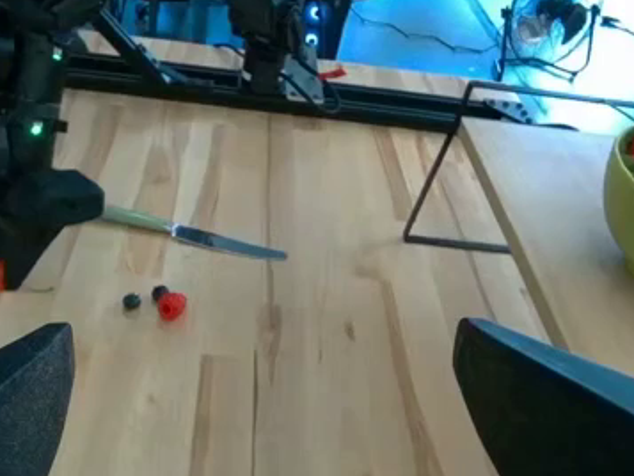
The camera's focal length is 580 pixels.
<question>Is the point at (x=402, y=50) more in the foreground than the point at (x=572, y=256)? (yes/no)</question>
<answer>No</answer>
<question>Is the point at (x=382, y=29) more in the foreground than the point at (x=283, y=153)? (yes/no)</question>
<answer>No</answer>
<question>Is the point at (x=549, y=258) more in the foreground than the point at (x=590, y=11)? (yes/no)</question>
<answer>Yes</answer>
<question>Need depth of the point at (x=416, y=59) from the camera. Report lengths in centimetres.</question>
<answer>It's roughly 302 cm from the lens.</answer>
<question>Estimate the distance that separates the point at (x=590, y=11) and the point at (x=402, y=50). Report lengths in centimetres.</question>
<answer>It's about 98 cm.</answer>
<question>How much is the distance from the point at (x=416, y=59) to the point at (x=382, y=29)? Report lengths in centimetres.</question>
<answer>They're about 37 cm apart.</answer>
